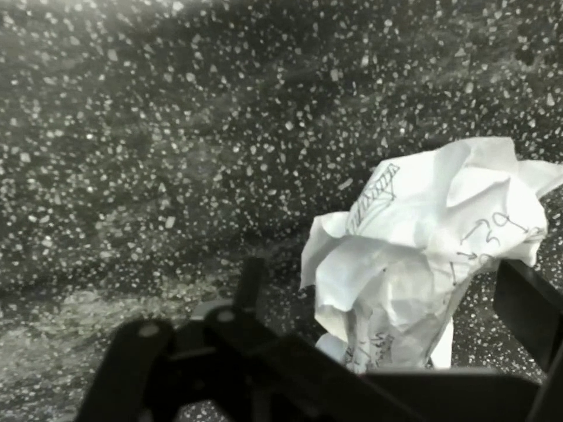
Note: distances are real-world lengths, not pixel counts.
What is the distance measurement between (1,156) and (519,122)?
0.199 meters

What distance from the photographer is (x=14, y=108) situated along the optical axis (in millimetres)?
154

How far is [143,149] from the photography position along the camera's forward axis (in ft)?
0.536

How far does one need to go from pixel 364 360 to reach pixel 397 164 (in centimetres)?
7.2

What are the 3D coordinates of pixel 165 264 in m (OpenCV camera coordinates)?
(-0.049, 0.023, 0.186)

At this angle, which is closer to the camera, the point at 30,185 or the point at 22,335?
the point at 30,185

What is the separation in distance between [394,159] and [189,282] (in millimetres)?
102

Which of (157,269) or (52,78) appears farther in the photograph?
(157,269)

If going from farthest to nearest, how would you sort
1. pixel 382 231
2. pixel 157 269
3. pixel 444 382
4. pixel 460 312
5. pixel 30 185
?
pixel 460 312 > pixel 157 269 > pixel 30 185 > pixel 382 231 > pixel 444 382

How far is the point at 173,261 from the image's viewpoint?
0.608 feet

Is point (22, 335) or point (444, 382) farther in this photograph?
point (22, 335)

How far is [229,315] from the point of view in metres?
0.114

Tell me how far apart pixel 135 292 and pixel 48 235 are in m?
0.041

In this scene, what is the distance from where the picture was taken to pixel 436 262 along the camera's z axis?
0.137m

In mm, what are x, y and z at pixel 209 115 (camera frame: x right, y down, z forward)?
(-26, -35, 160)

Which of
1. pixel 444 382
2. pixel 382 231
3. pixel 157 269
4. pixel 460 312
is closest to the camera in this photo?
pixel 444 382

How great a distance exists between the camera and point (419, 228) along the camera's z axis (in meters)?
0.138

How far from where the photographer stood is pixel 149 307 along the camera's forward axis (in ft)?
0.639

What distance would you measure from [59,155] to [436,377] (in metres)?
0.146

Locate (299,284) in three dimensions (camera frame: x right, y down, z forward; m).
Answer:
(0.009, 0.034, 0.196)

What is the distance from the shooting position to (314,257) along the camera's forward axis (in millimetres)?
170

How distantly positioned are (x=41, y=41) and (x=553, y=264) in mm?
235

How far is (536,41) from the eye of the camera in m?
0.158
